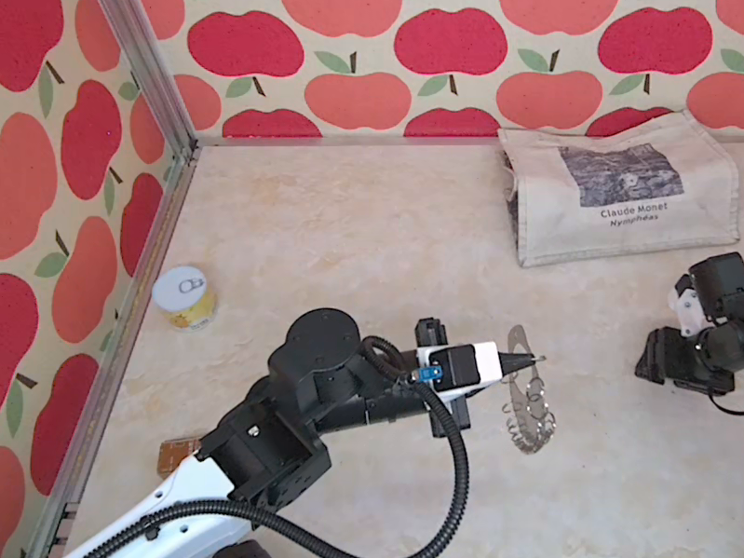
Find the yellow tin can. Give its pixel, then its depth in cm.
(184, 293), 97.1 cm
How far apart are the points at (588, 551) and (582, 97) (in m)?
0.728
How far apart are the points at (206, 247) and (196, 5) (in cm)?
38.5
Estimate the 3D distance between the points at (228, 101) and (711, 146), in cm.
84.9
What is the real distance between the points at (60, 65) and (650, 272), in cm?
89.1
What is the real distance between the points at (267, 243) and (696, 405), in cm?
69.2
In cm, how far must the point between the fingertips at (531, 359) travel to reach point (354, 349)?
18.8
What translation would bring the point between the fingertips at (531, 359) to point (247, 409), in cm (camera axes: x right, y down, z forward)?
-24.0, 2.4, -7.5
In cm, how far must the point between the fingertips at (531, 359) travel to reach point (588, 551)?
32.2
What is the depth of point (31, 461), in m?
0.851
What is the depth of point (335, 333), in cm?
52.9
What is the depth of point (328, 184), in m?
1.175
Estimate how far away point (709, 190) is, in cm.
107.0
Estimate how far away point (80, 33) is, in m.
0.964
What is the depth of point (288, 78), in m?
1.182
